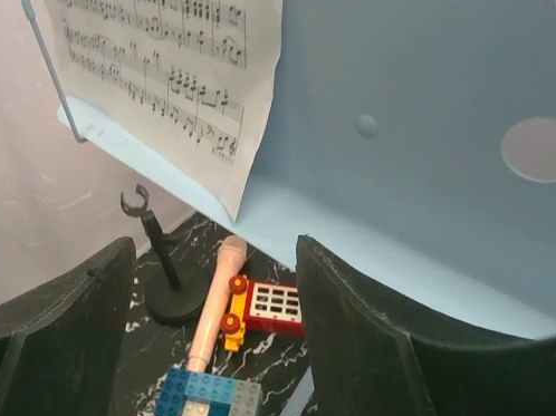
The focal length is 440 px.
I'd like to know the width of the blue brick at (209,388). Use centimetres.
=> 3.3
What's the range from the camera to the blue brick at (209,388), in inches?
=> 22.1
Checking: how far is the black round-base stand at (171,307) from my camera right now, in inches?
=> 27.2
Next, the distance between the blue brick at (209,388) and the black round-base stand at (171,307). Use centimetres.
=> 16.1
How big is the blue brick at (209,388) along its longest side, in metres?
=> 0.062
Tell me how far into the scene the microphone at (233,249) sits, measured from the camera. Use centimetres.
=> 71.8
